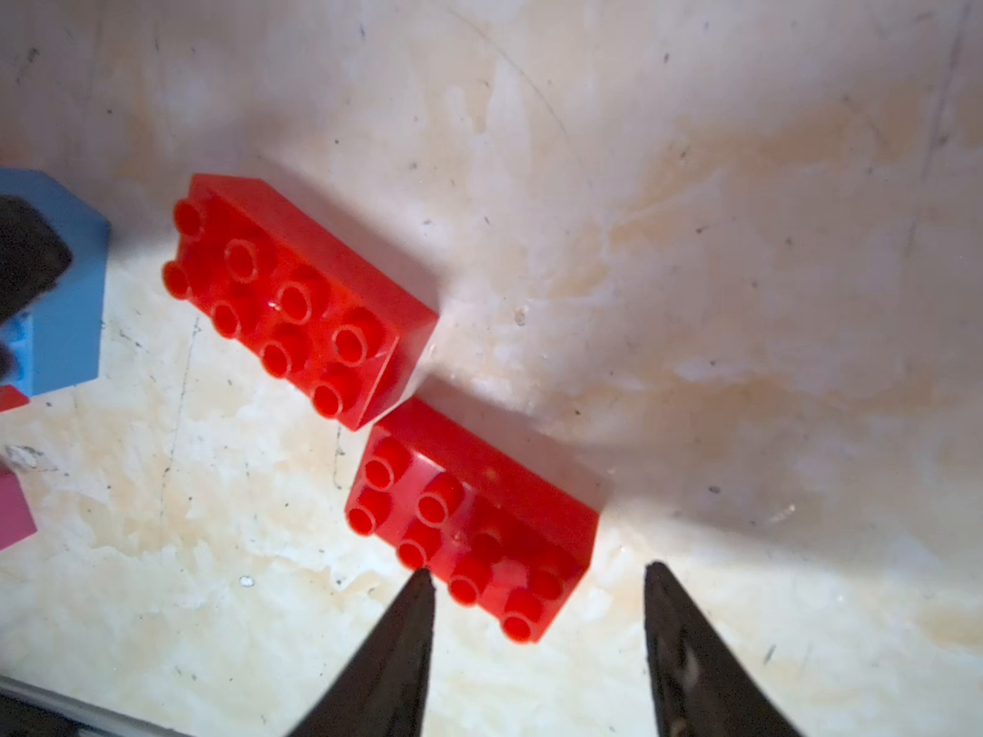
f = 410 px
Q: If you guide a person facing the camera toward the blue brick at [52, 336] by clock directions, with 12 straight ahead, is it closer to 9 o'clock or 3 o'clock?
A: 3 o'clock.
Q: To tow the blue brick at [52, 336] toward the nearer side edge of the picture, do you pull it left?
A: Yes.
